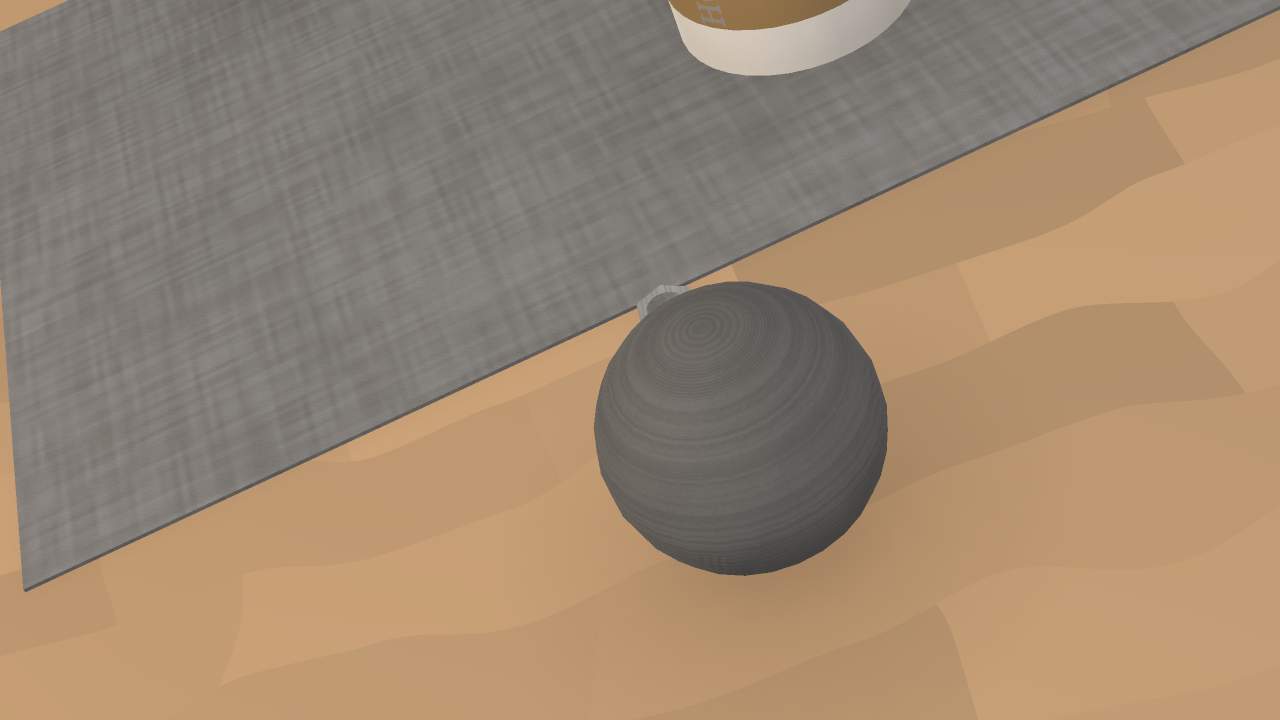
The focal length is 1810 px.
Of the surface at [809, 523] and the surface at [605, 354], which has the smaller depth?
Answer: surface at [809, 523]
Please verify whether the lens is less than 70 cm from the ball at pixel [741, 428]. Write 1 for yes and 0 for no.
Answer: 1
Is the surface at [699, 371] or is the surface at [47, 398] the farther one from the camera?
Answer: surface at [47, 398]
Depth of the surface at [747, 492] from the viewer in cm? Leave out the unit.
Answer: 32.5
